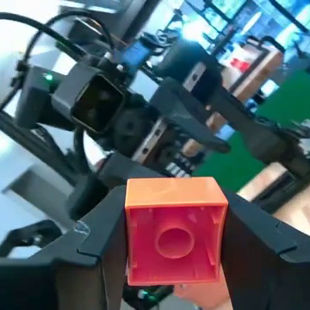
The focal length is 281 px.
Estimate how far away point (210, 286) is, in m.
0.56
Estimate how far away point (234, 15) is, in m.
4.14
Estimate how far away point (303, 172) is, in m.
0.59
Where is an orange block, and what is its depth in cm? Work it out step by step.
Pixel: (176, 238)
Endpoints: (175, 178), (178, 282)
Size in pixels = sqrt((178 - 175)^2 + (282 - 178)^2) = 104 px
Real size ≈ 3.4 cm
Distance = focal length * real size / size in pixels = 281 * 3.4 / 104 = 9.2 cm
